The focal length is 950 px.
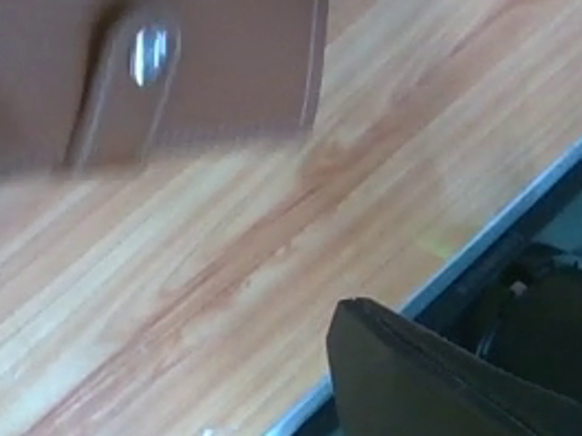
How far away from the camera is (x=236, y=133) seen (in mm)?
242

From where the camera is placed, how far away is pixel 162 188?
24.5 cm

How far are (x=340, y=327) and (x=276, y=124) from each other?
4.29 inches

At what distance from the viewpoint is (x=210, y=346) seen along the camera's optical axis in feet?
0.918

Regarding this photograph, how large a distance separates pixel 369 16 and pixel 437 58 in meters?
0.036

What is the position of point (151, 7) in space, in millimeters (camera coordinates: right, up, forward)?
(-30, 46, 205)

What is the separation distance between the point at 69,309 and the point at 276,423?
0.333 ft

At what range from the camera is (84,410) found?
25.3 centimetres

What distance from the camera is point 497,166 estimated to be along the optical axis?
0.349m

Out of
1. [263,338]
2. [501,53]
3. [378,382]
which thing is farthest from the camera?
[501,53]

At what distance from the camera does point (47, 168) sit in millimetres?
205

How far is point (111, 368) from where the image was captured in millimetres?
255

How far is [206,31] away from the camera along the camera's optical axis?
219 mm

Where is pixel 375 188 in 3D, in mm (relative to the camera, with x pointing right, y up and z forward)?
(24, 9, 307)

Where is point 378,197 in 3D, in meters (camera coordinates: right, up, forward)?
(0.025, 0.007, 0.309)

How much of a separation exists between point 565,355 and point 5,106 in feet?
0.704

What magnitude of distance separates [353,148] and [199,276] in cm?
6.2

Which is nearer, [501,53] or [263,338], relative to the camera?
[263,338]

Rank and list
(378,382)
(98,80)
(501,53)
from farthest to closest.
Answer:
1. (501,53)
2. (98,80)
3. (378,382)

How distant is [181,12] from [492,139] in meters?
0.157

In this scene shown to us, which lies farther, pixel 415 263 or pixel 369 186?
pixel 415 263

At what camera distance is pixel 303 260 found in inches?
11.62
